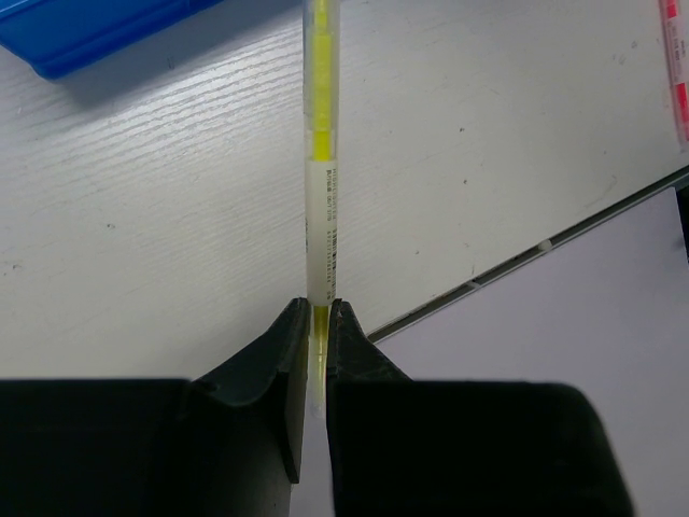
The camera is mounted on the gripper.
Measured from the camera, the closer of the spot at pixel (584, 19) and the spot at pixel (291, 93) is the spot at pixel (291, 93).
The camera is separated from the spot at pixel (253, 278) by 26.7cm.
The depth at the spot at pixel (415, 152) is 28.2cm.
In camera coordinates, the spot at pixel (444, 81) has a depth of 28.0cm.
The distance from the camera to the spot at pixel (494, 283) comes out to 31.0cm.
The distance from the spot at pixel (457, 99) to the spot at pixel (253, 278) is 18.0cm.
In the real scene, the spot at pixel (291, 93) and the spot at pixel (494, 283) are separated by 19.4cm, point to point.
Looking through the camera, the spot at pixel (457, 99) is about 28.4cm away.
